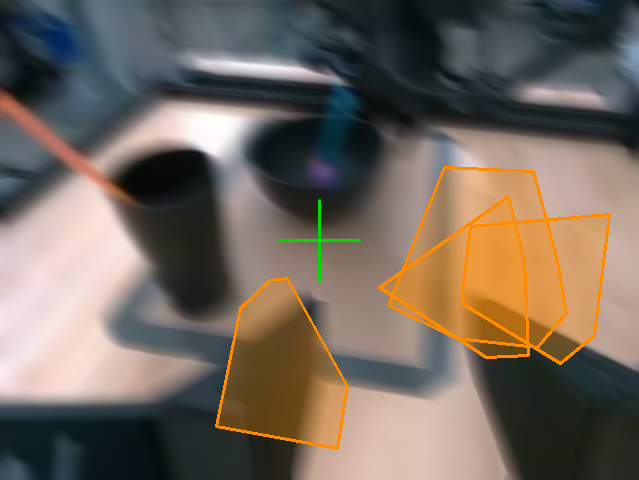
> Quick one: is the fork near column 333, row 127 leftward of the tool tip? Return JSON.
{"estimate": true}
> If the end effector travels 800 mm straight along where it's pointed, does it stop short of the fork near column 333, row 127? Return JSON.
{"estimate": false}
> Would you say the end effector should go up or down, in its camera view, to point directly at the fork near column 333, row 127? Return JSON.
{"estimate": "up"}
